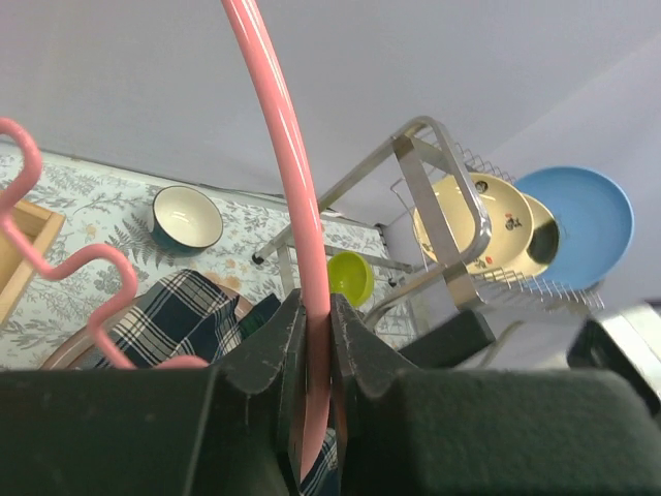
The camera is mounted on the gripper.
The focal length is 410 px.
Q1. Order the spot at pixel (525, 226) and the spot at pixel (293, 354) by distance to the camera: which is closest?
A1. spot at pixel (293, 354)

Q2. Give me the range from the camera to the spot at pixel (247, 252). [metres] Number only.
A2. 0.758

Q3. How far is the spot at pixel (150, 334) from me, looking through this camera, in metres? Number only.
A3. 0.425

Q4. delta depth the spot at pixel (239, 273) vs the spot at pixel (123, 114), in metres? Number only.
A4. 0.109

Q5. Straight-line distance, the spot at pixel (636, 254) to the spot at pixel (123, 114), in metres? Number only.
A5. 0.875

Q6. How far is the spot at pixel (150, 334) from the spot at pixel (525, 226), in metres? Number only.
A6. 0.470

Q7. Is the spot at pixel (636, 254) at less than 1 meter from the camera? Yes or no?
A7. yes

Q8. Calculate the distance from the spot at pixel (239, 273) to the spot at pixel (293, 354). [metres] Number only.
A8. 0.647

